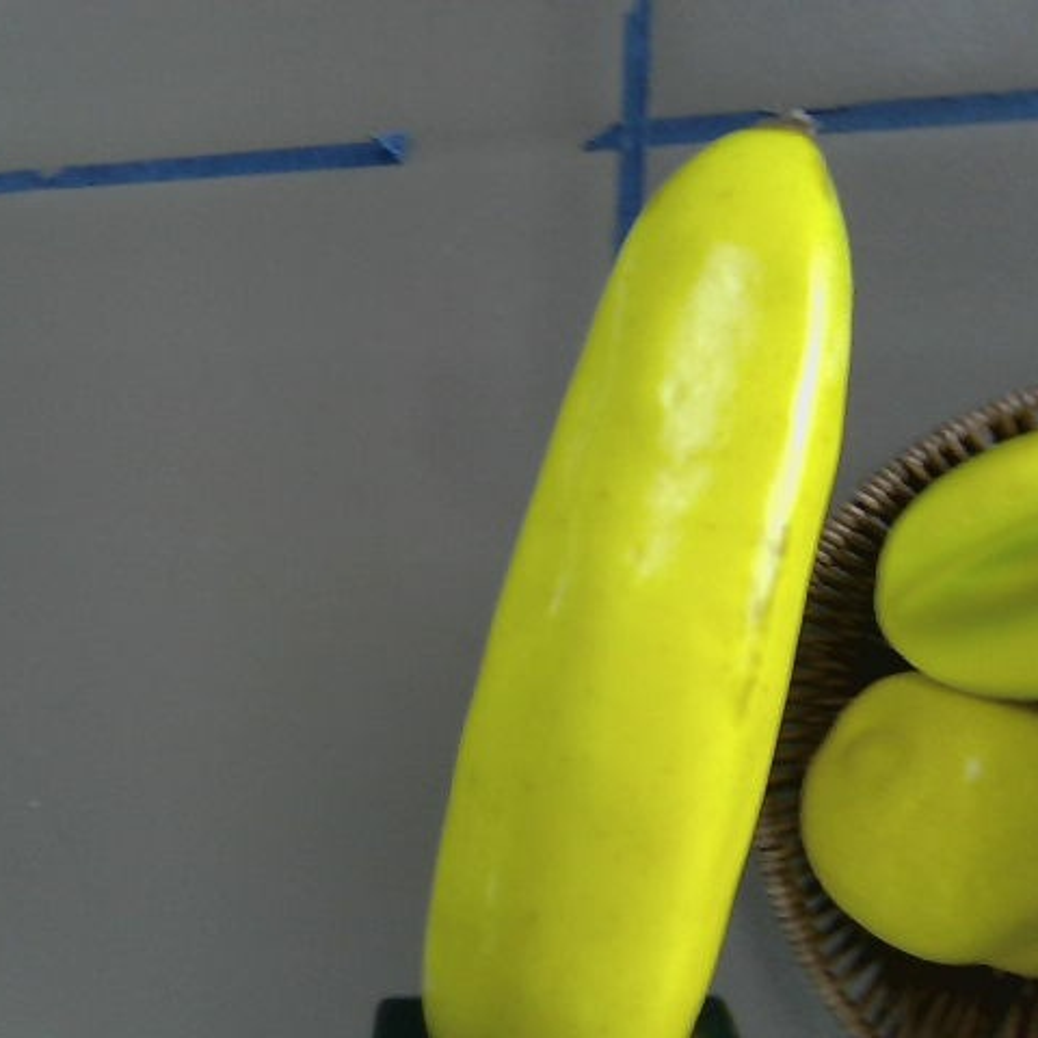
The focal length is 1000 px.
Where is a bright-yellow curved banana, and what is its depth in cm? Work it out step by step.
Position in the image: (621, 725)
Opposite edges: (512, 556), (796, 624)
Apparent size = √((796 − 512)² + (624 − 556)²) = 292 px
Real size ≈ 3.6 cm
Distance from the camera = focal length × real size / apparent size = 1000 × 3.6 / 292 = 12.3 cm
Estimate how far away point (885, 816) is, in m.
0.265
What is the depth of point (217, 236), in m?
0.424
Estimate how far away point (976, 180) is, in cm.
32.9
